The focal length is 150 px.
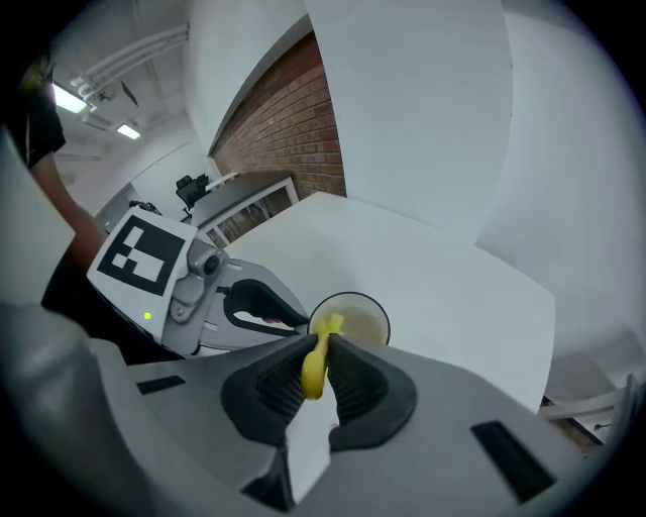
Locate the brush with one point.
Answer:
(316, 372)

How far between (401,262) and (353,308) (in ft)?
0.62

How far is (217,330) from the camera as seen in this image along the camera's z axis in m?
0.10

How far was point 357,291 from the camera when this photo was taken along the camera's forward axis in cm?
26.3

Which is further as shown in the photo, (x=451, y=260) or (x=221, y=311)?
(x=451, y=260)

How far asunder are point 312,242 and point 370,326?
28.0 cm

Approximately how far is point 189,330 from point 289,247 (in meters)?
0.31

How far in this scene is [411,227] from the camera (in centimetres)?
34.3

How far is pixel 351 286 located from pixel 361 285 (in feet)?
0.06

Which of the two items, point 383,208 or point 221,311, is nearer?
point 221,311

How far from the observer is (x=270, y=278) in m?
0.16

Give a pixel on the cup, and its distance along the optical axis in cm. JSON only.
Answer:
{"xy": [363, 320], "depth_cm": 14.2}

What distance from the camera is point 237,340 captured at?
109 mm

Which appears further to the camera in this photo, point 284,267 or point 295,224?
point 295,224

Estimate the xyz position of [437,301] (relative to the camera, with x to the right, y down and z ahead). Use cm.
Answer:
(18.5, 6.9, 21.2)

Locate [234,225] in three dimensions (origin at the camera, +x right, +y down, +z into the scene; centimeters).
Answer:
(-156.5, -58.1, 240.9)

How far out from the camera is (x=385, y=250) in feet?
1.02

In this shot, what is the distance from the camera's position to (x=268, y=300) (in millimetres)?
155

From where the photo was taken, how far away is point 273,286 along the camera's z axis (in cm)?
16.0
